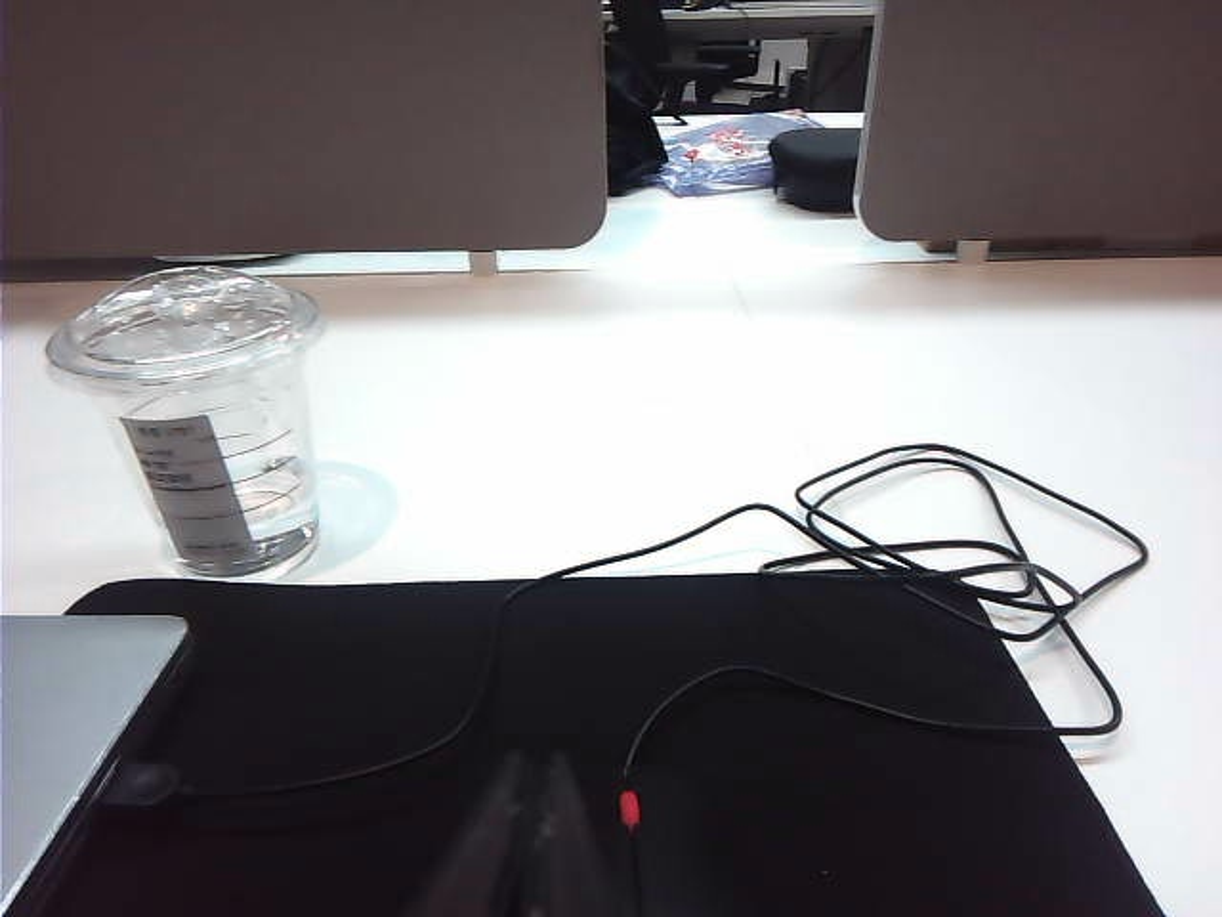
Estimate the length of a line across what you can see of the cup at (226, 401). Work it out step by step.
Actual span ~ 12.6 cm
Edges: (146, 277), (316, 542)
Apparent span = sqrt((316 - 146)**2 + (542 - 277)**2) = 315 px
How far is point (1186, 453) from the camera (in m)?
0.442
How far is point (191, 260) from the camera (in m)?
0.709
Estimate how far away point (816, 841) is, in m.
0.248
